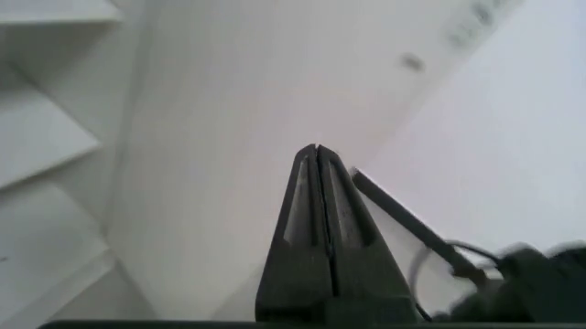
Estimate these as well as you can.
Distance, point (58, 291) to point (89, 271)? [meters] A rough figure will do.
0.03 meters
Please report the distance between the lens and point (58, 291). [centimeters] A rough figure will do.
33 centimeters
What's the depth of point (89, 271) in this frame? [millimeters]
359 millimeters
